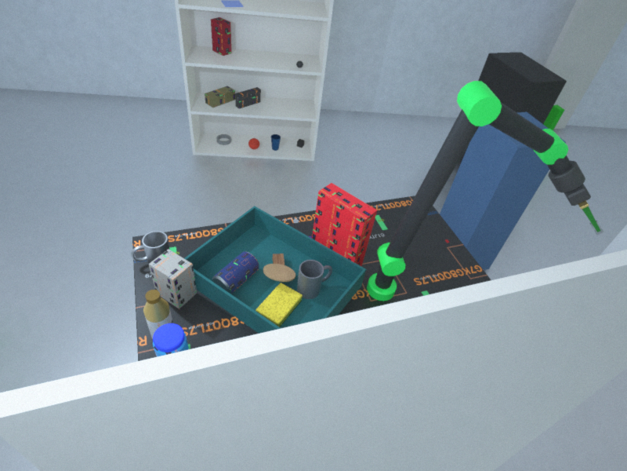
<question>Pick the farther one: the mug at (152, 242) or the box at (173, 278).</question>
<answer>mug</answer>
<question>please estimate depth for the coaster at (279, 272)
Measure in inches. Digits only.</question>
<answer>44.7</answer>
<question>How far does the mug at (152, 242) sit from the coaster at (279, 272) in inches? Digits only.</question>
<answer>14.7</answer>
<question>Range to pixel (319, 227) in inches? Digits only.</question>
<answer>46.6</answer>
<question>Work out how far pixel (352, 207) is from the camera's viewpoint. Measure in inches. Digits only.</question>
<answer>42.3</answer>
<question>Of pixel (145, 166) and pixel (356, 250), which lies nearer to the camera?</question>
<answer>pixel (356, 250)</answer>
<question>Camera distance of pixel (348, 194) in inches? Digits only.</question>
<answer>43.8</answer>
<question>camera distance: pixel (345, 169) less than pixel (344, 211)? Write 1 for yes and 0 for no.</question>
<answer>0</answer>
